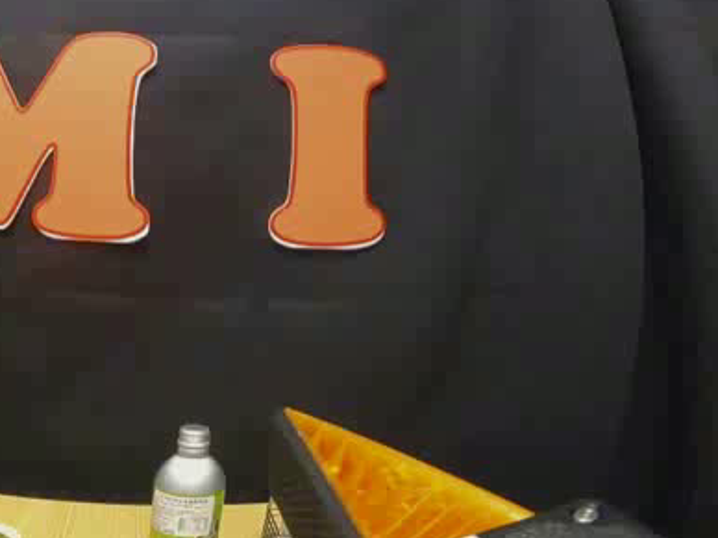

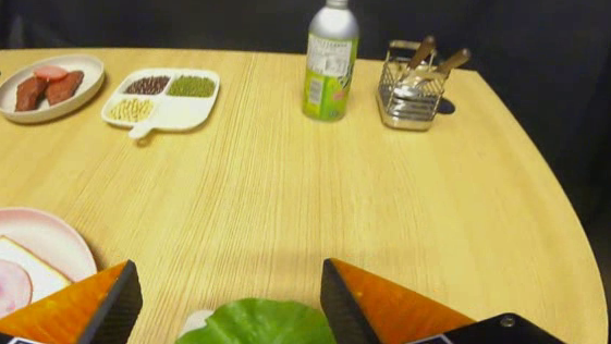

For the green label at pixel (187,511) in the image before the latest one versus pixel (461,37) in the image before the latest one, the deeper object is pixel (461,37) in the image before the latest one.
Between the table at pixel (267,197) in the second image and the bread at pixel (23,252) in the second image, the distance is 24.3 cm.
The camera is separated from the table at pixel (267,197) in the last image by 36.0 cm.
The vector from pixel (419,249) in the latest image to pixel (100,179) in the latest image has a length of 34.6 cm.
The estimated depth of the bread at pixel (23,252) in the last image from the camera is 23.1 cm.
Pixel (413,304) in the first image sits 83.8 cm from the camera.
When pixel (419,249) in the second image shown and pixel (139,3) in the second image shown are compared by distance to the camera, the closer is pixel (419,249) in the second image shown.
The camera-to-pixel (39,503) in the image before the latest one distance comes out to 57.3 cm.
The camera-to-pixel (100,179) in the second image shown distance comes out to 35.4 cm.
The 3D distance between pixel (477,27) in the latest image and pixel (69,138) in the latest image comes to 77.4 cm.
